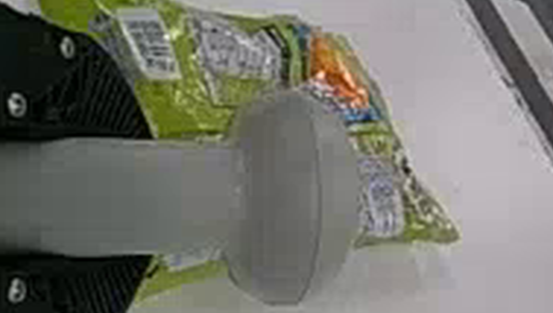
Q1. For the surface at (443,80) and the surface at (150,62), how much farther from the camera is the first? Roughly is fine. Write numbers in words.
A1. Eleven inches

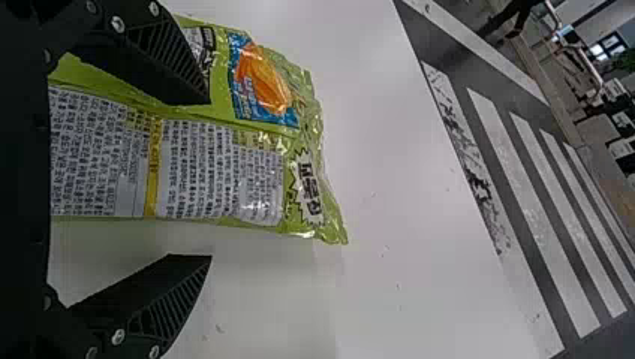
Q2. For the surface at (471,53) and the surface at (378,54), how much farther from the camera is the first? Roughly is fine. Write numbers in words.
A2. One hundred thirty-three inches

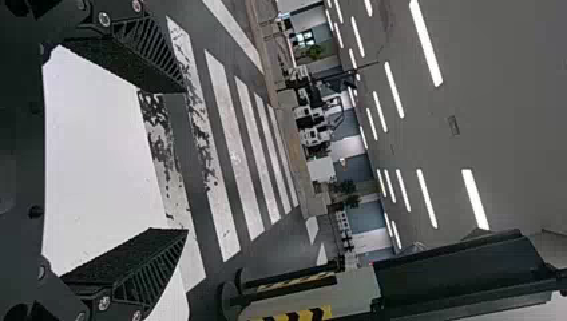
Q3. For the surface at (317,154) and the surface at (237,111), how much farther from the camera is the first? Roughly is fine. Write numbers in words.
A3. Two hundred thirty-eight inches

